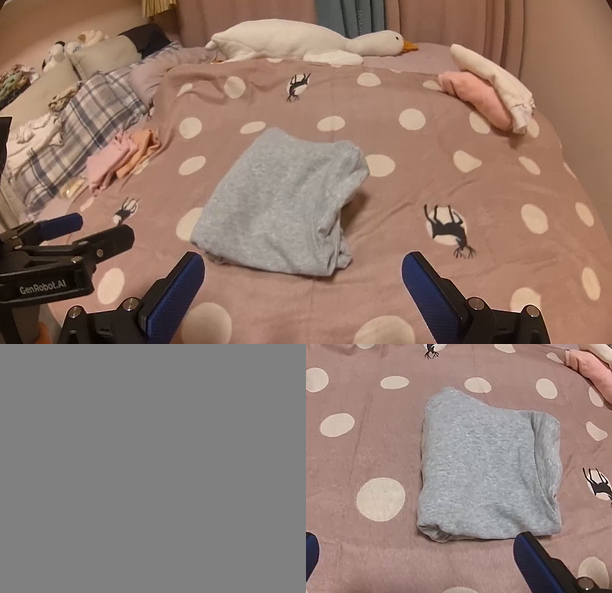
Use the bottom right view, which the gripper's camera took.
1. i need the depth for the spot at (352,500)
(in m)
about 0.275m
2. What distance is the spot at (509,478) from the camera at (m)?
about 0.304m
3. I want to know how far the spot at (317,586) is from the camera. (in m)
about 0.192m
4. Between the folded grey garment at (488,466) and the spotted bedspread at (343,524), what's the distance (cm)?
about 19.7cm
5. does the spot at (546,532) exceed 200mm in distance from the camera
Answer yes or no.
yes
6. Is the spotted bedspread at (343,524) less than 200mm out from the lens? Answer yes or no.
no
